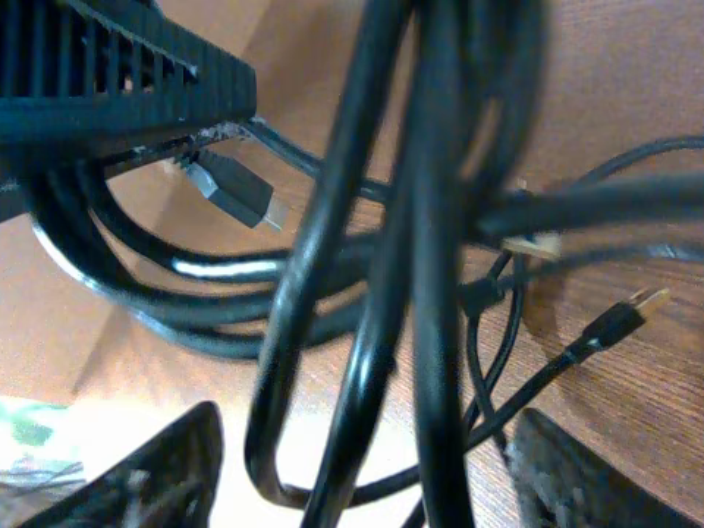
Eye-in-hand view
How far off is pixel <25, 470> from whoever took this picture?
207.8 centimetres

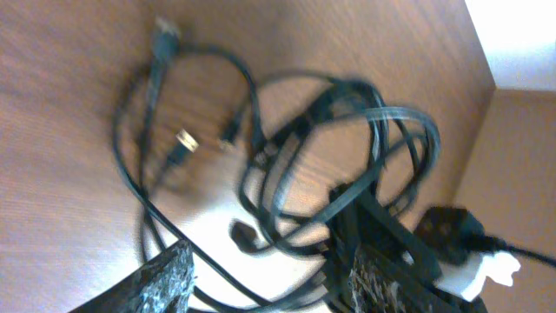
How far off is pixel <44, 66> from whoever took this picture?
17.6 centimetres

